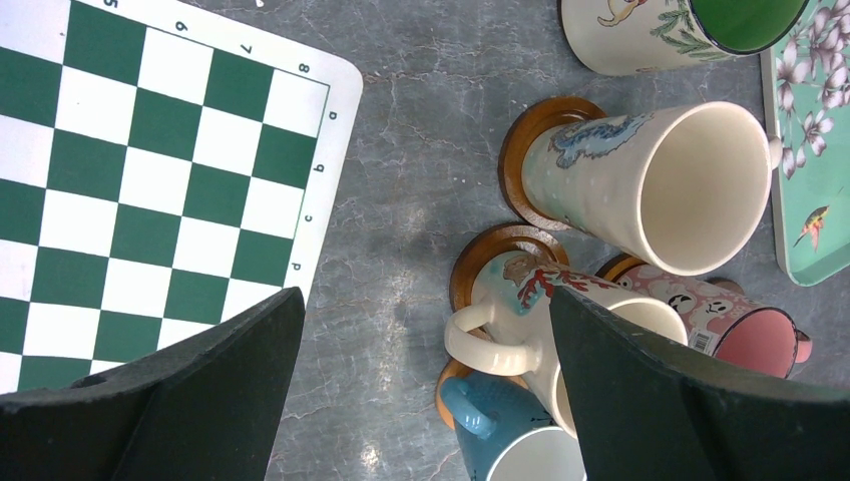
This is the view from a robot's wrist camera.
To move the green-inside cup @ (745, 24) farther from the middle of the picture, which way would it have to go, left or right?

Right.

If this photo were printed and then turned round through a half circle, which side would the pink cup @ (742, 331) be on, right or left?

Left.

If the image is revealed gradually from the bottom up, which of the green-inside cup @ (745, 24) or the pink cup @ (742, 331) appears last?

The green-inside cup.

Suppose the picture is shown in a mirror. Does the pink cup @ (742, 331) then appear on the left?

Yes.

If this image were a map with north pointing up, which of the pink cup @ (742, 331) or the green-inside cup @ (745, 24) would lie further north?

The green-inside cup.

